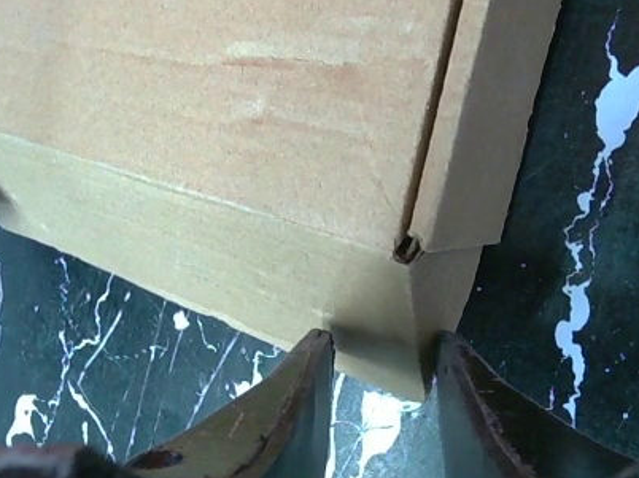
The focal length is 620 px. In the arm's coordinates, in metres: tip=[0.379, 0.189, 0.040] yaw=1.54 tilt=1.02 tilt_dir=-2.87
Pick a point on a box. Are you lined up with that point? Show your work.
Box: pixel (250, 96)
Spot straight below the gripper: (385, 351)
Offset right in the picture ≈ -0.015 m
Offset up in the picture ≈ 0.055 m
Picture right, in the arm's axes = (cos(yaw), sin(yaw)) = (cos(1.54), sin(1.54)) = (0.031, 1.000)
Picture up, in the arm's axes = (-sin(yaw), cos(yaw)) = (-1.000, 0.031)
Move = offset right * picture right + offset up * picture up = -0.015 * (0.031, 1.000) + 0.055 * (-1.000, 0.031) = (-0.055, -0.013) m
New position = tip + move = (0.379, 0.189) + (-0.055, -0.013) = (0.324, 0.176) m
Length of the move = sqrt((-0.055)^2 + (-0.013)^2) = 0.057 m
Lined up (within 0.02 m)? 0.057 >= 0.02, so no
